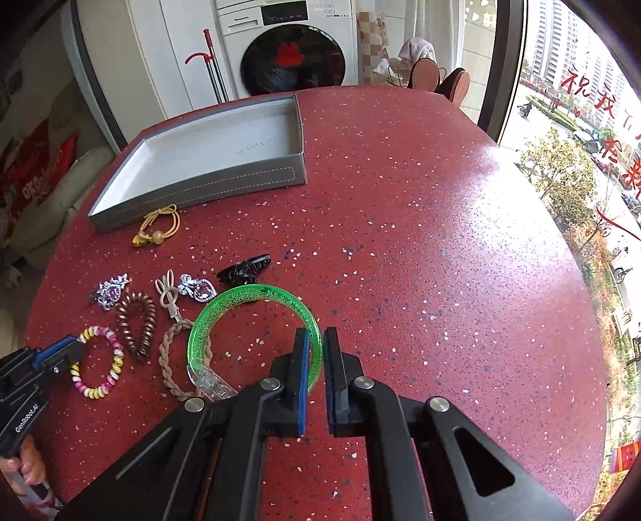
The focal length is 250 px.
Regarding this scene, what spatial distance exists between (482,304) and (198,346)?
19.8 centimetres

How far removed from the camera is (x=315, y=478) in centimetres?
10.9

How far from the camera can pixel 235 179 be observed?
22.0cm

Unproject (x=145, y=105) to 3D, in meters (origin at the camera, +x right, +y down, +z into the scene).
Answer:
(-0.713, -0.713, 0.674)

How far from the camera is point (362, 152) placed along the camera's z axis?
0.867 feet

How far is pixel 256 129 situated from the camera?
0.316 m

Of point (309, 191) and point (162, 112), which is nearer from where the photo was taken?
point (309, 191)

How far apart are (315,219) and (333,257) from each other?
1.70 inches

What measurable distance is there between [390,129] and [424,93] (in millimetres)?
250

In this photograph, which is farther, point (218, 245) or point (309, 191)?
point (309, 191)

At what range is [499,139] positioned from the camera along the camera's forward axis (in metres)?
0.699

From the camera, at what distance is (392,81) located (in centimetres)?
71.7

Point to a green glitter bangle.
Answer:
(248,293)

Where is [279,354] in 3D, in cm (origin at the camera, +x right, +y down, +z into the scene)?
(-2.2, 5.2, 15.3)

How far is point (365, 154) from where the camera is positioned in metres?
0.262

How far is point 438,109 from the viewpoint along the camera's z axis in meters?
0.343

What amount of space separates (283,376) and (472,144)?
0.384 metres

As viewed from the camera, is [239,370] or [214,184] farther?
[214,184]
